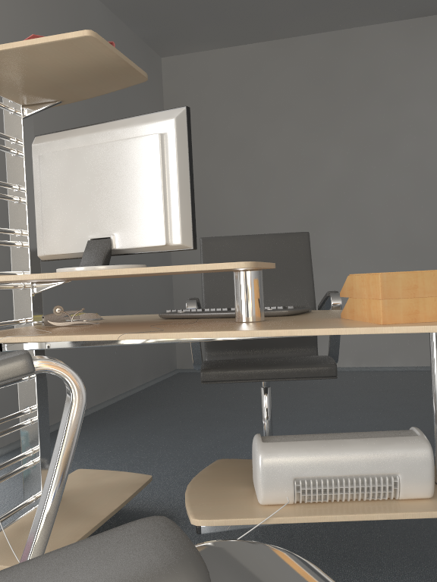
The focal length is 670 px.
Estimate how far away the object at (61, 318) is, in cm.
219.0
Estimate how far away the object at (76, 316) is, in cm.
209.6
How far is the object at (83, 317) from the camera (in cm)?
238.3
